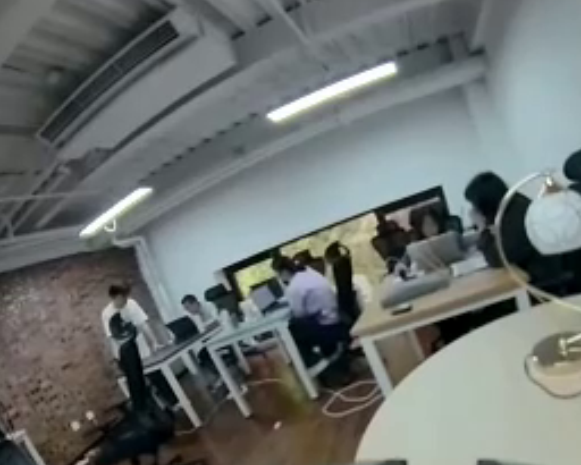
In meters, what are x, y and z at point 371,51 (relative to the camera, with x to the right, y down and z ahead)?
(0.708, -1.917, 3.452)

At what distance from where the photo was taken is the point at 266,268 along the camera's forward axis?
16.411ft

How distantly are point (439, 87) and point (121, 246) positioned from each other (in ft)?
15.603

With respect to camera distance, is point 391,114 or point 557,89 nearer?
point 557,89

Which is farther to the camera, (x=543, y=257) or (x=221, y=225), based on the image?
(x=221, y=225)

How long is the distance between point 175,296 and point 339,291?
3619 mm

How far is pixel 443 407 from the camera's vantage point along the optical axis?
1.861ft

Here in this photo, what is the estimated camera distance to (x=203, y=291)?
5345 mm

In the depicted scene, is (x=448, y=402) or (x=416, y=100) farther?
(x=416, y=100)

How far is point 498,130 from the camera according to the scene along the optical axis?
317.5 cm

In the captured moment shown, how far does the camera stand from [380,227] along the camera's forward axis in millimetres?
4167

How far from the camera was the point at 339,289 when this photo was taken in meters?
2.691

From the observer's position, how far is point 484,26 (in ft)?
8.211

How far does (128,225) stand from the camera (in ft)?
16.679

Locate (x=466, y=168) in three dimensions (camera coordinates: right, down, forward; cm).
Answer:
(198.0, -82.4, 366.9)

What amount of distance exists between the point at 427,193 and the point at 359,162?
92.2 centimetres

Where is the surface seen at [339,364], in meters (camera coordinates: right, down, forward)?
(0.394, 1.197, 3.000)

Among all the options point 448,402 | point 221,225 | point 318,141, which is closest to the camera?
point 448,402

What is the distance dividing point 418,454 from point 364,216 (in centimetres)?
396.3

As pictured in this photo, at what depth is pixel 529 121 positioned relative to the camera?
224.1 cm

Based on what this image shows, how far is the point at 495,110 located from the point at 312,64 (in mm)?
1946

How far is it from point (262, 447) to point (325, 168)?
3.250 m

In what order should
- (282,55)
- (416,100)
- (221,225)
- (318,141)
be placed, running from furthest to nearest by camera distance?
1. (221,225)
2. (318,141)
3. (416,100)
4. (282,55)
